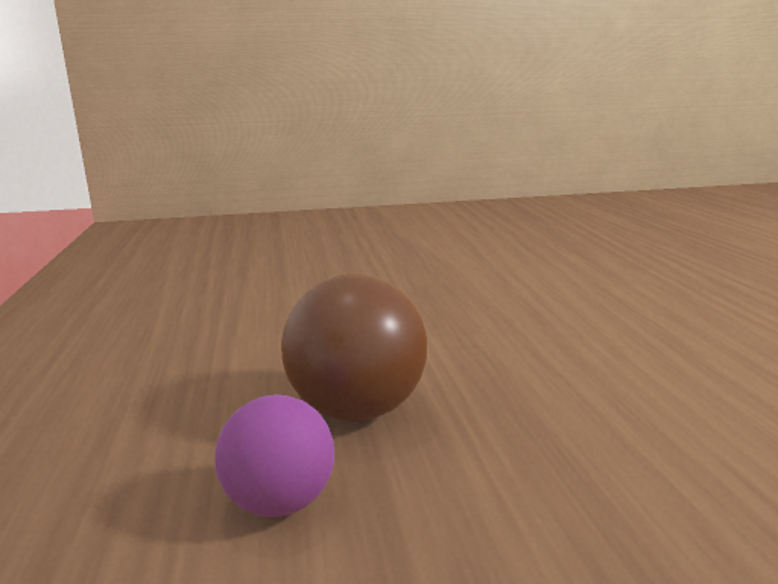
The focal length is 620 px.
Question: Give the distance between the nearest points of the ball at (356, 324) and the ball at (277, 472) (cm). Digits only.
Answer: 2

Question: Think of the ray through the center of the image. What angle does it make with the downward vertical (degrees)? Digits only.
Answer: 70

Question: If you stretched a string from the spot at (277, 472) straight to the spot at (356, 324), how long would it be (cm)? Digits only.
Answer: 7

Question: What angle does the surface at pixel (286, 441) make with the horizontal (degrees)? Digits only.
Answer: 48

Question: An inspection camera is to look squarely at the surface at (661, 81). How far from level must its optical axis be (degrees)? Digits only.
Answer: 0

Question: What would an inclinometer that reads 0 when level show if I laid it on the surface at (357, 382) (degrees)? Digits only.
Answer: 89

